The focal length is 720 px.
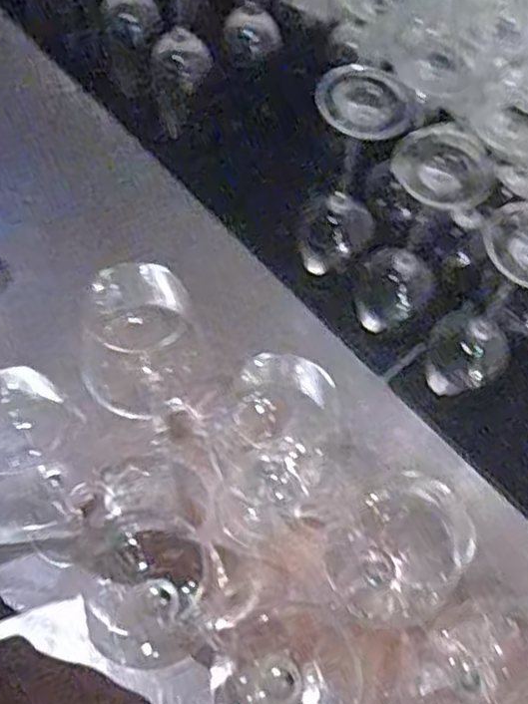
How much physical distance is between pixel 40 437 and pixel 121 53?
15.15 inches

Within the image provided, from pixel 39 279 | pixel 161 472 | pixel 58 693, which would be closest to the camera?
pixel 58 693

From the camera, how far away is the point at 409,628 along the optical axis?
560 mm

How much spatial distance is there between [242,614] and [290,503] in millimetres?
97

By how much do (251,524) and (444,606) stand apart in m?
0.170

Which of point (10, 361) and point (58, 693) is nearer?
point (58, 693)

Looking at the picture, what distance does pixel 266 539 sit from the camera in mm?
589

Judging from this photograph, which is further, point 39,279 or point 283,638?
point 39,279

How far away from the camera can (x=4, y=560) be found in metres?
0.564

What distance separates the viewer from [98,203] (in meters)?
0.722

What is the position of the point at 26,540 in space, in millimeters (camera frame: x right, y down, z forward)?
(-185, 148, 572)

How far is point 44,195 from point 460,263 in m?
0.407

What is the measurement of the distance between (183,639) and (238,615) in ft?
0.147

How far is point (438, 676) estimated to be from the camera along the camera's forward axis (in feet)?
1.788

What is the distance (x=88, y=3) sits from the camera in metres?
0.742

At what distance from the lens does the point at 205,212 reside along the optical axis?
0.738 metres

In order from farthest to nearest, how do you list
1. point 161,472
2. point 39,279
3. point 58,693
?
point 39,279, point 161,472, point 58,693

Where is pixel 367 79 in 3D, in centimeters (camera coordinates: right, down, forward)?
(7.8, -20.4, 54.0)

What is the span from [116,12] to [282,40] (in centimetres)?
16.1

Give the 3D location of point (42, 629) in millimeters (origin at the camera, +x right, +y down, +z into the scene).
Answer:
(-166, 209, 547)

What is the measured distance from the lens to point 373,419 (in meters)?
0.659

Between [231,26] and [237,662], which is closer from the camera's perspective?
[237,662]

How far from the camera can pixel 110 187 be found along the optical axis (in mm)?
730
